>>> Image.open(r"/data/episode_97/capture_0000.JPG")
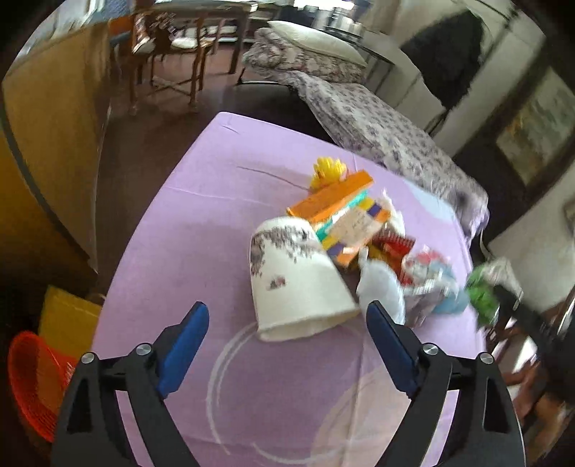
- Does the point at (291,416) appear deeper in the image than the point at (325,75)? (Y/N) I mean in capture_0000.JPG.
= N
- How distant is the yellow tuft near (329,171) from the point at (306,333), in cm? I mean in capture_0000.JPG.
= 16.1
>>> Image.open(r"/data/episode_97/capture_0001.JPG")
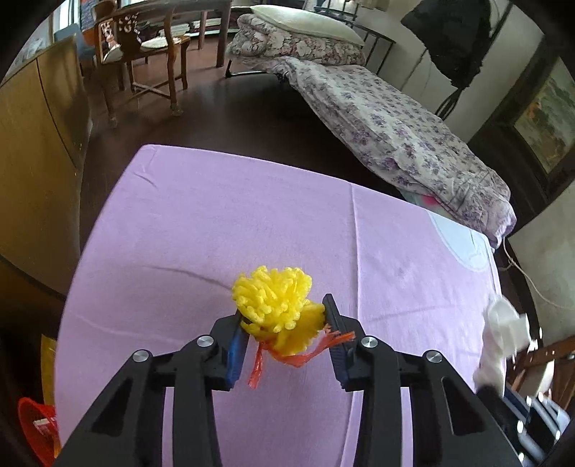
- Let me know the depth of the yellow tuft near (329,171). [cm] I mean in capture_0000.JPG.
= 22.2
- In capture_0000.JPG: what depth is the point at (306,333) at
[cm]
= 16.1
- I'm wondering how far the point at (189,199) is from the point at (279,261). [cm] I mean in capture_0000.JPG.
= 11.7
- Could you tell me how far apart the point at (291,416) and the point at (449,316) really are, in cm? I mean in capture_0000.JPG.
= 23.2
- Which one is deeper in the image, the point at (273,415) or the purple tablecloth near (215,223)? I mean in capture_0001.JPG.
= purple tablecloth near (215,223)
